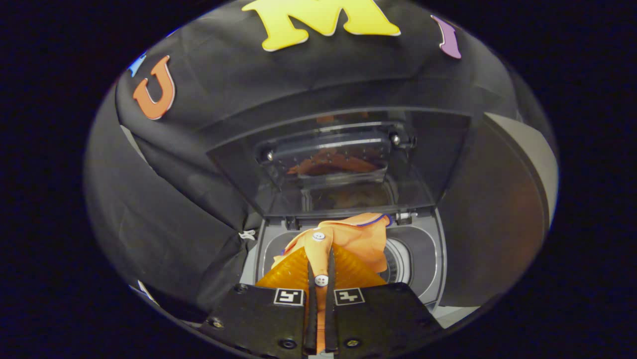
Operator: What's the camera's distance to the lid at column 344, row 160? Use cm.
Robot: Approx. 18.5 centimeters.
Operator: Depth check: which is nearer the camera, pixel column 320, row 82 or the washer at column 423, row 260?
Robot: The washer at column 423, row 260.
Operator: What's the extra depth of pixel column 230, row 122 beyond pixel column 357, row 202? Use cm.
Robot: Approx. 18.8 centimeters.
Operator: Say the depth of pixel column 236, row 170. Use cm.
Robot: Approx. 21.7 centimeters.
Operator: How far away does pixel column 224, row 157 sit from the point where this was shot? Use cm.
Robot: Approx. 19.8 centimeters.
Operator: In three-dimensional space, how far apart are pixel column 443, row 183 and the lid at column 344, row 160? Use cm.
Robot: Approx. 16.4 centimeters.
